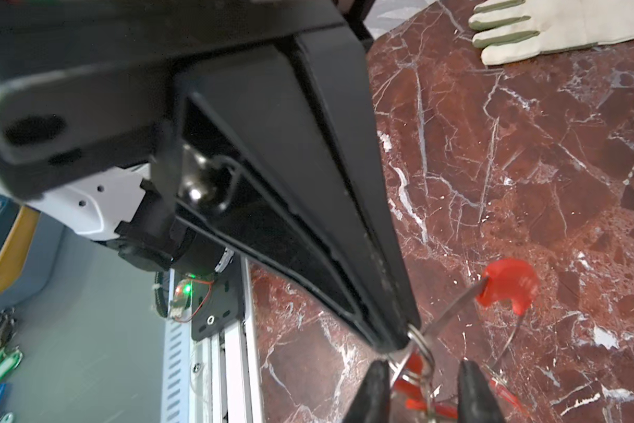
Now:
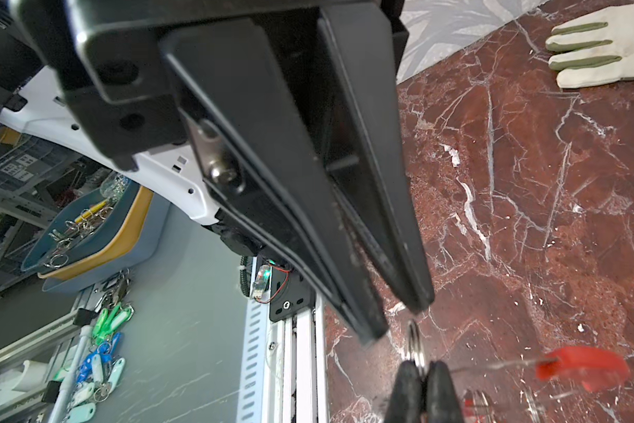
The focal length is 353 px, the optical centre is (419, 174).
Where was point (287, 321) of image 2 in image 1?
[213, 338]
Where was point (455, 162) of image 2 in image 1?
[387, 147]
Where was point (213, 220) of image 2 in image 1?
[111, 235]
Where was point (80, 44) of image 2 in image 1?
moved
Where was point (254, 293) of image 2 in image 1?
[172, 313]
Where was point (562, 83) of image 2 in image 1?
[486, 61]
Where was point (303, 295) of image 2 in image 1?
[229, 306]
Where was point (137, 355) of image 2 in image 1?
[30, 407]
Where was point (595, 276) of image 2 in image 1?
[528, 245]
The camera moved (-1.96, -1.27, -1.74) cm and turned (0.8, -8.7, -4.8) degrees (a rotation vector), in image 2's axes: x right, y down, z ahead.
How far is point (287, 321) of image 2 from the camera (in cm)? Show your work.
Same point in image 1: (213, 338)
Lens distortion: small, but non-square pixels can throw off triangulation
Depth ≈ 48.5 cm
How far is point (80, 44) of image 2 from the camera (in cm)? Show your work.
Same point in image 1: it moved, so can't triangulate
Depth ≈ 7.2 cm
